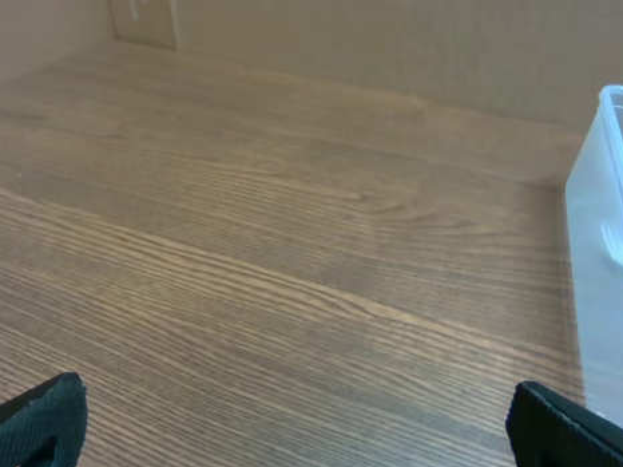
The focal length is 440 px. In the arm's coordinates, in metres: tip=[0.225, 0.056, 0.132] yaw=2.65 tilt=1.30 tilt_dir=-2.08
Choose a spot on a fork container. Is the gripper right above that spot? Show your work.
Fork container: at (620, 268)
Going straight down, the gripper lands: below the picture
Offset right in the picture ≈ 0.186 m
Offset up in the picture ≈ 0.125 m
Picture right, in the arm's axes = (cos(yaw), sin(yaw)) = (cos(2.65), sin(2.65)) = (-0.882, 0.472)
Picture up, in the arm's axes = (-sin(yaw), cos(yaw)) = (-0.472, -0.882)
Move = offset right · picture right + offset up · picture up = 0.186 · (-0.882, 0.472) + 0.125 · (-0.472, -0.882) = (-0.223, -0.022) m
Target = tip + move = (0.225, 0.056) + (-0.223, -0.022) = (0.002, 0.034) m
Distance to move = √((-0.223)² + (-0.022)²) = 0.224 m
Lined up (within 0.02 m)? 0.224 ≥ 0.02, so no
